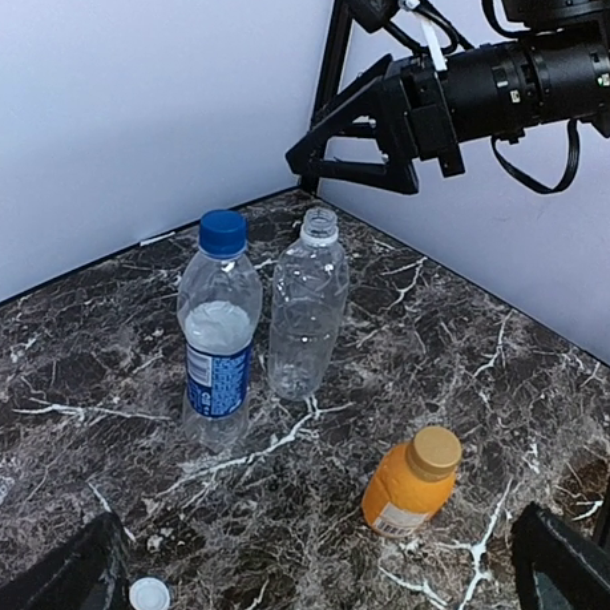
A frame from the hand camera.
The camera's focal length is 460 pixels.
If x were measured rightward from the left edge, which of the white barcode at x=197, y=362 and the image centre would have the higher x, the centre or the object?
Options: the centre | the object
the centre
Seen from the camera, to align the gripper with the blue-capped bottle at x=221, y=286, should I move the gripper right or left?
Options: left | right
left
